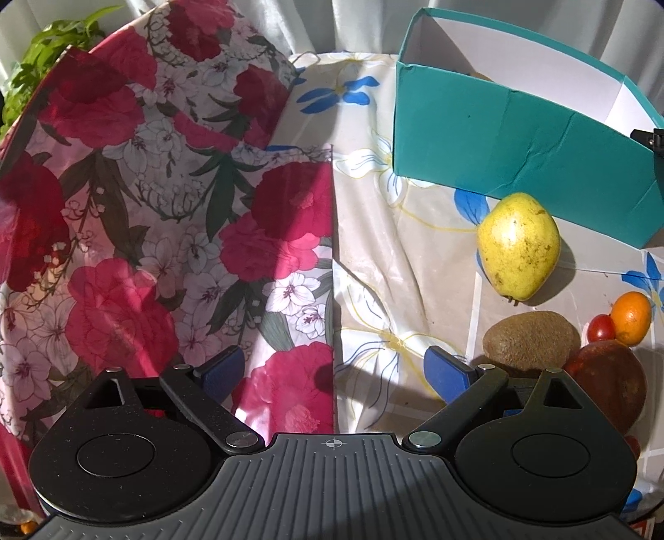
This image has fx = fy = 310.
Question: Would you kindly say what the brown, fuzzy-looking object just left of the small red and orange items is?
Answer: It looks like a kiwi fruit.

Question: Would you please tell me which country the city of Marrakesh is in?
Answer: Marrakesh is in Morocco.

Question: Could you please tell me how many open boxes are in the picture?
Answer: Just one.

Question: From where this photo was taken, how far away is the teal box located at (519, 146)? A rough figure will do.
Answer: Approx. 7 inches

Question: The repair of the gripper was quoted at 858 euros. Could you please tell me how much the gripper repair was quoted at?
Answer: The repair was quoted at 858 euros.

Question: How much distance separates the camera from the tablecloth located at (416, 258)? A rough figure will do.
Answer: Approx. 9 inches

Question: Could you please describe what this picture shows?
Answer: A black two-fingered gripper is held over a table with flowery coverings, with a teal box, a yellow pear and some other produce on the right and green leaves in the top left corner.

